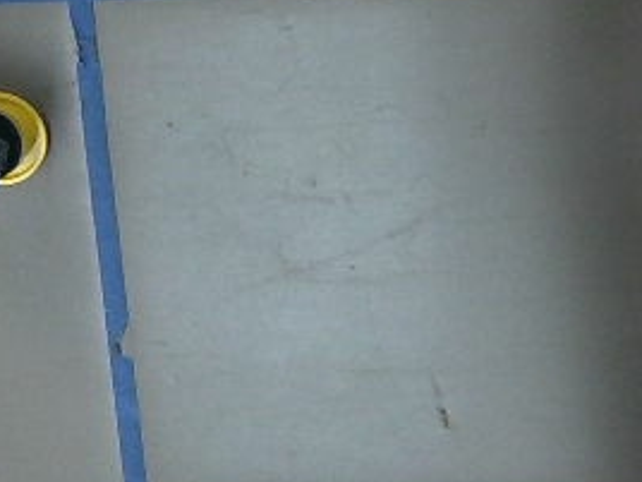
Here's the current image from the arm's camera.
Tell me which of the surface at column 228, row 10 and the surface at column 75, row 468 is more distant from the lens. Answer in JSON. Answer: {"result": "surface at column 75, row 468"}
Give me the range from the camera to the surface at column 303, row 87. (in inches) Answer in JSON. Answer: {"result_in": 18.3}
How far away from the viewer does the surface at column 343, row 317 sit, in inches? Answer in JSON. Answer: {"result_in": 19.4}
